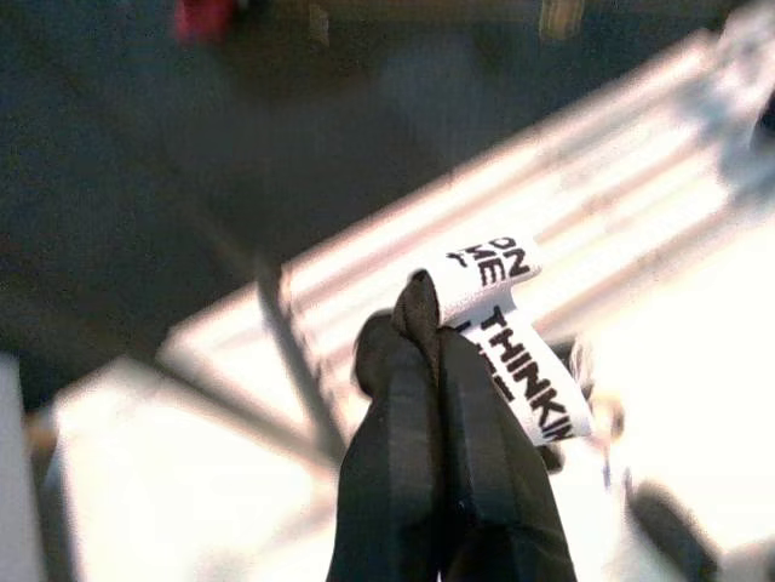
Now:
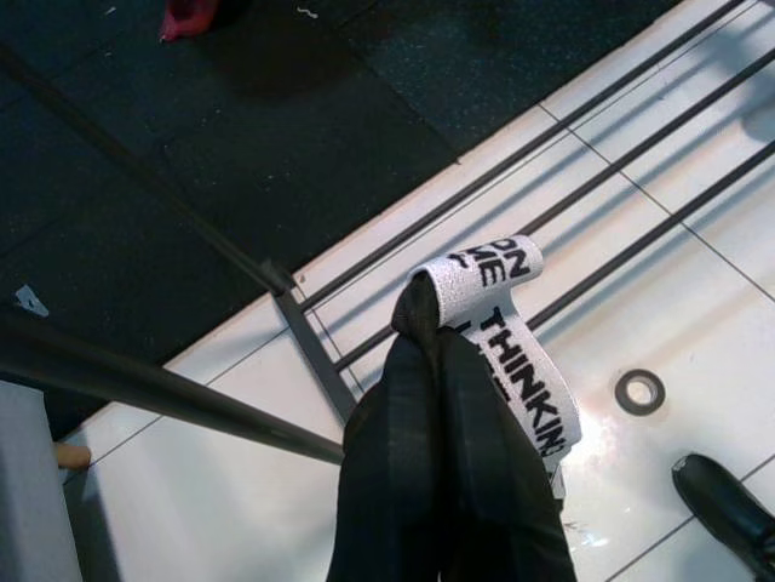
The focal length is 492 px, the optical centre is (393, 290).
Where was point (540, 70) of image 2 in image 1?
[538, 99]
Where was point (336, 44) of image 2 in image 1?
[344, 52]
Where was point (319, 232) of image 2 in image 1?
[312, 232]
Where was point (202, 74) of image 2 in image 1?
[209, 67]
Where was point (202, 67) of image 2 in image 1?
[210, 60]
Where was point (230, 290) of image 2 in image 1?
[219, 281]
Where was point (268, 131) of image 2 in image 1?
[270, 129]
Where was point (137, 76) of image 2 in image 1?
[143, 62]
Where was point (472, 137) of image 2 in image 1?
[468, 156]
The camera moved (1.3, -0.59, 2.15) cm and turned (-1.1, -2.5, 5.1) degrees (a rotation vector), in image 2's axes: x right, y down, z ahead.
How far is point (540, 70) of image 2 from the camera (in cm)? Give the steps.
In image 1: (538, 99)
Lens distortion: small
Corrected for the turn = (538, 99) rotated by (1.1, 2.5, -5.1) degrees = (544, 72)
Shift in x = 544 − 540 = 4 px, too small to triangulate
Depth ≈ 88.1 cm
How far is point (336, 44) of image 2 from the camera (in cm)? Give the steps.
In image 1: (344, 52)
Lens distortion: small
Corrected for the turn = (344, 52) rotated by (1.1, 2.5, -5.1) degrees = (344, 46)
Shift in x = 344 − 336 = 8 px, too small to triangulate
Depth ≈ 101.8 cm
